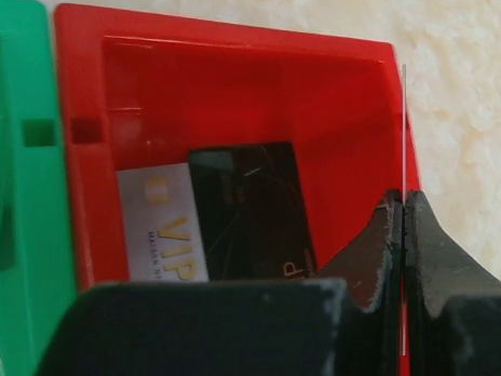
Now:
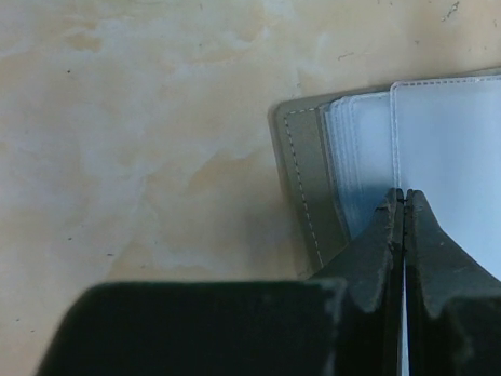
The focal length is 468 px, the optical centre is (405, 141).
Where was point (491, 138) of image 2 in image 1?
out of view
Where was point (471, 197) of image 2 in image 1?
out of view
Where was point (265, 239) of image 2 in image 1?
out of view
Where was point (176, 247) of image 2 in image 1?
out of view
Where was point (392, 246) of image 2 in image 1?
on the gripper
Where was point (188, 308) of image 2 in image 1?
on the gripper
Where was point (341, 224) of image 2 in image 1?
out of view
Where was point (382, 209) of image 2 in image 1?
on the gripper
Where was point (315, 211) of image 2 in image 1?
out of view
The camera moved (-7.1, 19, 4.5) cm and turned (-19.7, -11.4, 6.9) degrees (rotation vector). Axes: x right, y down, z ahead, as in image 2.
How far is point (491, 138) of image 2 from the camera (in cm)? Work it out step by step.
In image 1: out of view, so can't triangulate
Depth ≈ 16.5 cm
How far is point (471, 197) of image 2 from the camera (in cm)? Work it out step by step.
In image 1: out of view, so can't triangulate
Depth ≈ 16.2 cm
